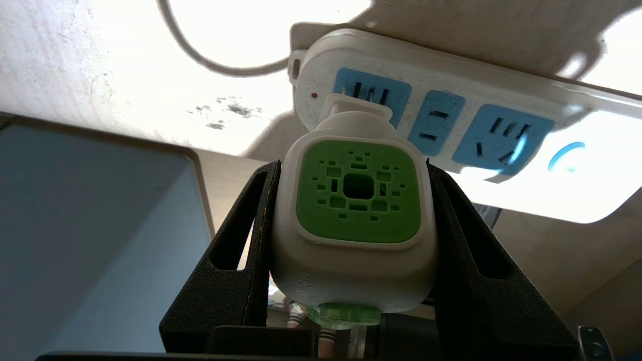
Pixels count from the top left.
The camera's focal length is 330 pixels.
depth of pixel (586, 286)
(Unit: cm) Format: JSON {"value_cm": 150.9}
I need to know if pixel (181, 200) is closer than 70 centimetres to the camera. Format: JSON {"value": false}
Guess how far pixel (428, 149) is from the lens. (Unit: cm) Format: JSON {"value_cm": 18.2}
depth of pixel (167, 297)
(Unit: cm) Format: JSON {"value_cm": 119.4}
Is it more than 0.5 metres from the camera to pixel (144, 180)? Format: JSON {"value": true}
